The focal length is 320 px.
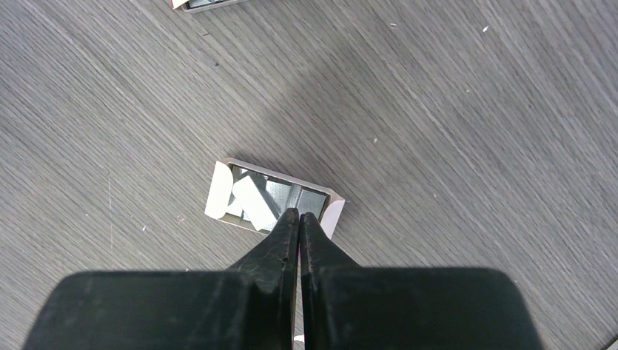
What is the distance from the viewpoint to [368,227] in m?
0.177

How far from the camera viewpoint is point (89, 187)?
173 mm

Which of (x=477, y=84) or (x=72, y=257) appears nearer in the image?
(x=477, y=84)

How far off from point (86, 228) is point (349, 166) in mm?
154

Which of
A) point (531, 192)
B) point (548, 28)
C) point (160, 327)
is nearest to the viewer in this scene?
point (160, 327)

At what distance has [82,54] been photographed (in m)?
0.154

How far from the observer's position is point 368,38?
150 millimetres

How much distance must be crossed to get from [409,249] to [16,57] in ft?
0.740

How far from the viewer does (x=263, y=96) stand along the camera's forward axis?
0.520 ft

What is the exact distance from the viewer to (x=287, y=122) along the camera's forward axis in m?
0.162

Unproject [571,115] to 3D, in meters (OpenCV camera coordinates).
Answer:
(0.129, -0.029, 0.158)

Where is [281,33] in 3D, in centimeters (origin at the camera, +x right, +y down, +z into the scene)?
(-1.3, -6.6, 15.1)

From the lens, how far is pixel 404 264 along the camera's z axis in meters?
0.182

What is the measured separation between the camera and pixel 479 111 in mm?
159

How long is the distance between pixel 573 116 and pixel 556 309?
114 mm

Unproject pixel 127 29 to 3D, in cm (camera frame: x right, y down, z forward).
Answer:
(-8.6, -6.9, 15.1)

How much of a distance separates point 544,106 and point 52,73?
244 mm

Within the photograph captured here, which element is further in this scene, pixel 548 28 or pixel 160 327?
pixel 548 28

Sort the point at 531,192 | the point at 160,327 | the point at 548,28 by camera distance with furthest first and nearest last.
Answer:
the point at 531,192, the point at 548,28, the point at 160,327

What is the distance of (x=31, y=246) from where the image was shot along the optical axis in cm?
18.5

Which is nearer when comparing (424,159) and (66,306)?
(66,306)

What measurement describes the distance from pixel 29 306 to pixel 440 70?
27.7cm

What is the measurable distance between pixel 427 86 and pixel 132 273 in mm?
154
